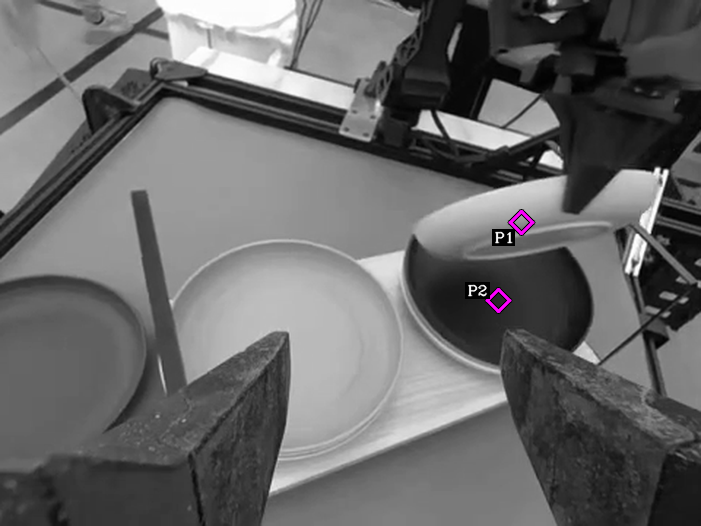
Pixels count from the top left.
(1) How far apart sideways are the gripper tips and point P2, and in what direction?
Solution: 0.131 m right.
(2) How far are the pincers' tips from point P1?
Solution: Something like 0.235 m.
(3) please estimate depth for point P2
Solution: The depth is 0.496 m.
